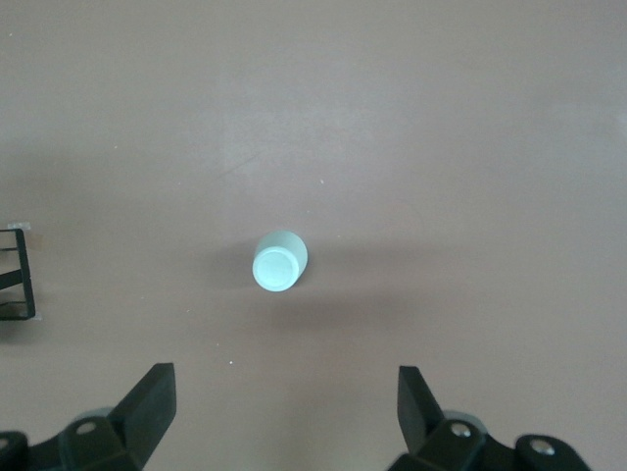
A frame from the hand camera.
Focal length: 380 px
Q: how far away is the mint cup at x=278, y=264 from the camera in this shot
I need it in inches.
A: roughly 18.1 in
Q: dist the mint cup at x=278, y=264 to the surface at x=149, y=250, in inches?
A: roughly 8.2 in
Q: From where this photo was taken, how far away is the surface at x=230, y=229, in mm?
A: roughly 535 mm
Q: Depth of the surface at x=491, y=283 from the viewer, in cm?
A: roughly 54.7 cm
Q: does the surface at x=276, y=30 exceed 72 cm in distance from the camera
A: no
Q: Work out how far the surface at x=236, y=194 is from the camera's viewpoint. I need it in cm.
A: roughly 52.8 cm
